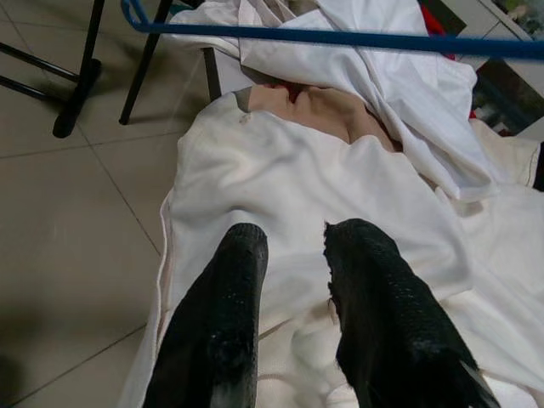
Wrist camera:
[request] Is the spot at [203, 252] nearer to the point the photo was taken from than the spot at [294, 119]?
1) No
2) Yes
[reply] 2) Yes
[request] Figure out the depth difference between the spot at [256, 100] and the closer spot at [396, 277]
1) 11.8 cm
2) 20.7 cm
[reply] 2) 20.7 cm
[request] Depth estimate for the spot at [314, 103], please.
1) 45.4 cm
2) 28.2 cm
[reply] 2) 28.2 cm
